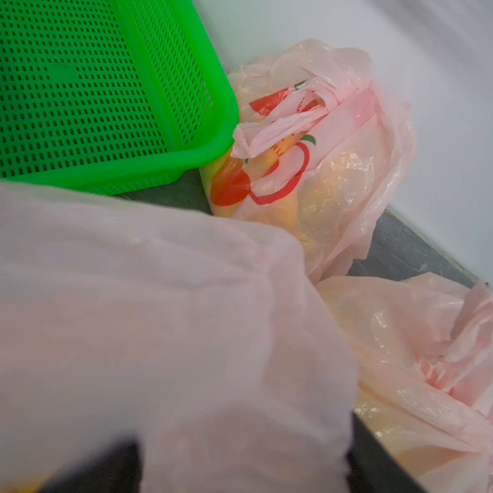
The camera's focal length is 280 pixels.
I want to touch the thin pink plastic bag at (474, 418). How should I move, in my own frame?

The displacement from the fingertips to the thin pink plastic bag at (474, 418) in the end-effector frame is 150 mm right, 80 mm down and 45 mm forward.

